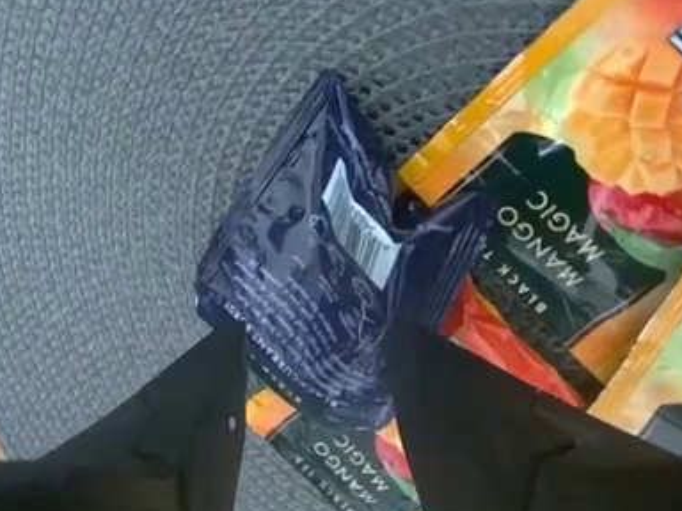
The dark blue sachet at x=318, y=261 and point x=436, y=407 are 2.1 inches apart.
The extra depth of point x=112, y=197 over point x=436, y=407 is 2.8 inches.
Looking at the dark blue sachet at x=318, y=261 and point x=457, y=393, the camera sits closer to point x=457, y=393.
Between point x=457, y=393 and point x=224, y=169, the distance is 3.6 inches.
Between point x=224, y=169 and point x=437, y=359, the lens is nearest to point x=437, y=359.
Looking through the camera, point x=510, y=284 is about 5.2 inches away.
